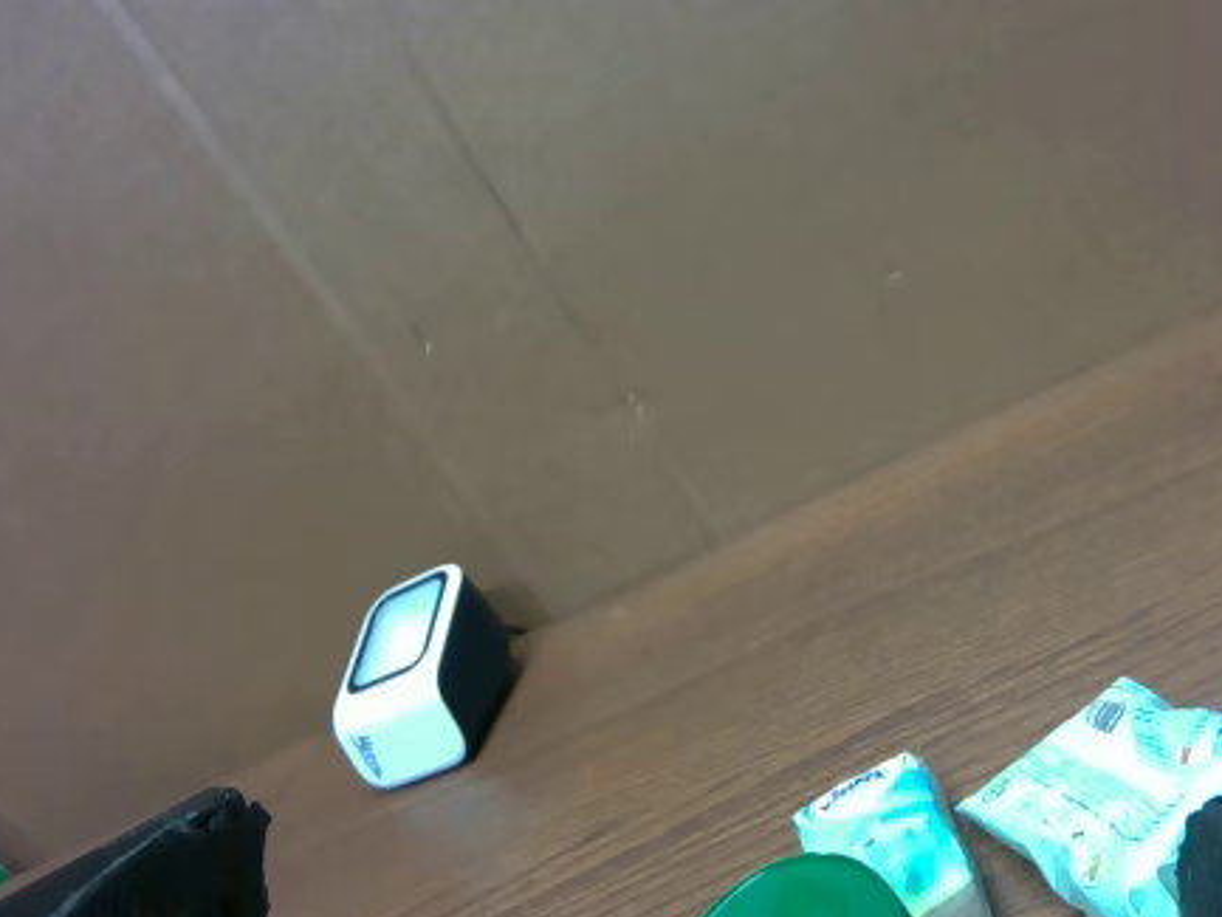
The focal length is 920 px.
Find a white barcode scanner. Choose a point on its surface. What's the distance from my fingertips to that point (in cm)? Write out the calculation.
Where the fingertips would meet: at (743, 840), depth: about 9.5 cm
White barcode scanner: at (424, 689), depth: about 55.6 cm
Ahead = object depth - fingertip depth = 55.6 - 9.5 = 46.1 cm
Right of the fingertips: about -19.5 cm
Down from the fingertips: about 7.8 cm
Straight-line distance = sqrt(ahead^2 + right^2 + down^2) = sqrt(46.1^2 + (-19.5)^2 + 7.8^2) = 50.7 cm
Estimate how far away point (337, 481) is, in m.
0.67
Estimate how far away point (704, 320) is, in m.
0.59
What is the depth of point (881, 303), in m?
0.58
